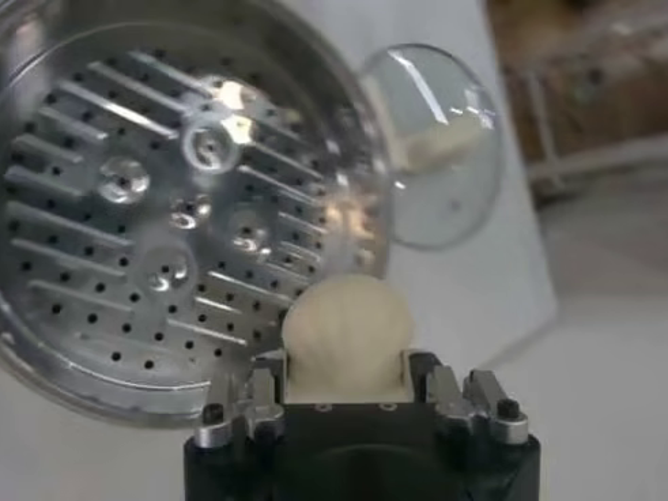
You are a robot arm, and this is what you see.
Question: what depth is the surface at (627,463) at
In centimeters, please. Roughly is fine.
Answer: around 46 centimeters

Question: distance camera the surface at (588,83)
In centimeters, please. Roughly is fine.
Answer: around 195 centimeters

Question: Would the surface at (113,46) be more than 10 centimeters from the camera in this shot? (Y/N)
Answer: Y

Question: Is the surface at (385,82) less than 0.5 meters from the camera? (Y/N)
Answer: N

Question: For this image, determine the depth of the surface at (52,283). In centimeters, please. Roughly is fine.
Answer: around 31 centimeters

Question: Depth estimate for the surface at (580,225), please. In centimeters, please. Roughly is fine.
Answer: around 122 centimeters

